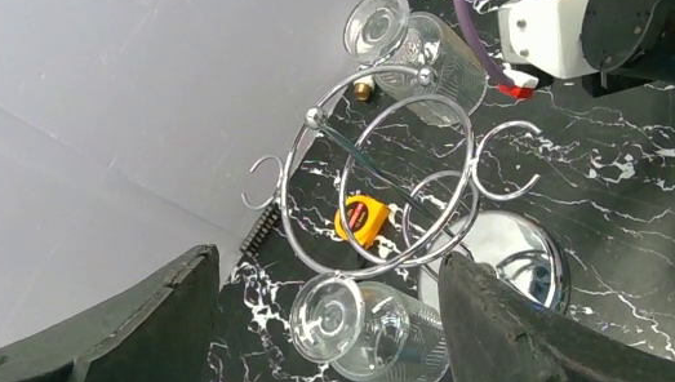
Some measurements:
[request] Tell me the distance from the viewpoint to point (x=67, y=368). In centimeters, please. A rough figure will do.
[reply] 7 cm
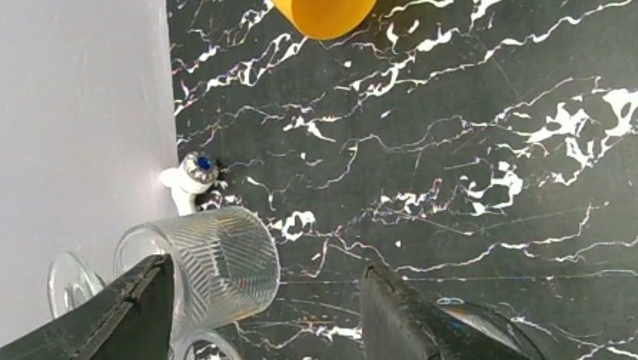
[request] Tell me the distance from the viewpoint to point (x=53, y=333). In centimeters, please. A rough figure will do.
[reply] 9 cm
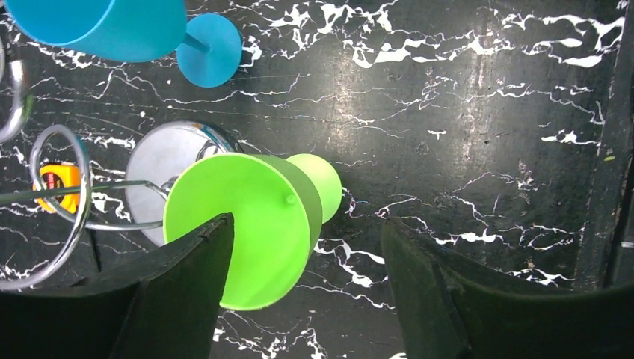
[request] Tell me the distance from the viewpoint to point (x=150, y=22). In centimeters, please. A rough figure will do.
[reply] 20 cm
